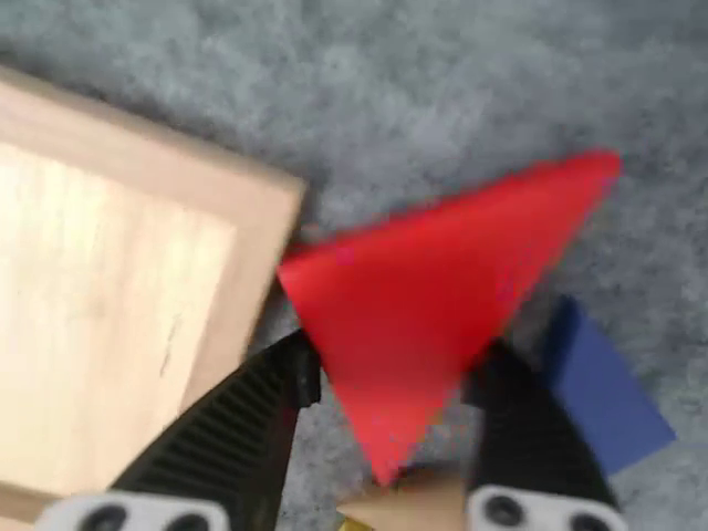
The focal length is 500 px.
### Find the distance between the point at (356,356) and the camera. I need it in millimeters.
roughly 111 millimeters

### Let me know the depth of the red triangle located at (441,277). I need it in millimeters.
roughly 101 millimeters

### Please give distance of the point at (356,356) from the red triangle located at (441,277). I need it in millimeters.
roughly 27 millimeters

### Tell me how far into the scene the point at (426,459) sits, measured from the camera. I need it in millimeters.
roughly 136 millimeters

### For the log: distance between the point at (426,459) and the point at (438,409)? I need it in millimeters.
roughly 25 millimeters

